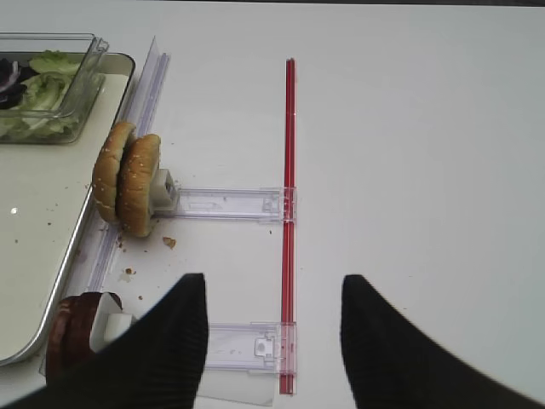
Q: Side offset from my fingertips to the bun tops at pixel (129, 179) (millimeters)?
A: Left: 114 millimeters
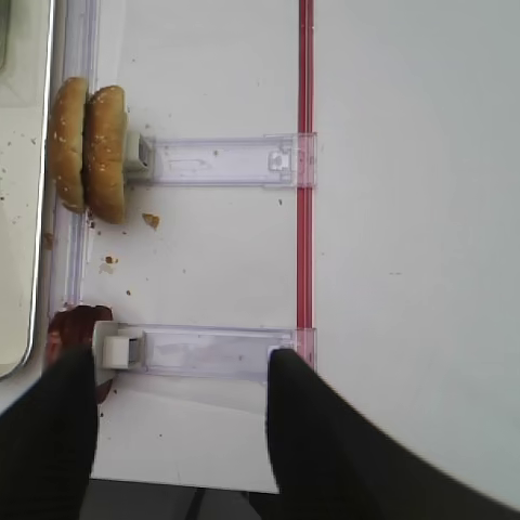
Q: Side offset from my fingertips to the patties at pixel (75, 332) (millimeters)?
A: Left: 65 millimeters
